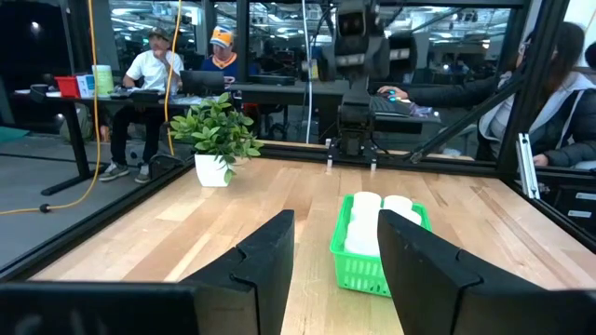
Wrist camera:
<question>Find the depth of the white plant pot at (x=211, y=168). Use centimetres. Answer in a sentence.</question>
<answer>From where the picture was taken, the white plant pot at (x=211, y=168) is about 57.9 centimetres away.</answer>
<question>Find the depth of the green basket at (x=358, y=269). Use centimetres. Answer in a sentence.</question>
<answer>From where the picture was taken, the green basket at (x=358, y=269) is about 32.5 centimetres away.</answer>
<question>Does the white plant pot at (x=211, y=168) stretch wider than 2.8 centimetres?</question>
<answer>Yep</answer>
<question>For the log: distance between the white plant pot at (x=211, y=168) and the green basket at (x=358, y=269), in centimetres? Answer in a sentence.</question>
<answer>A straight line from the white plant pot at (x=211, y=168) to the green basket at (x=358, y=269) would be 36.3 centimetres long.</answer>
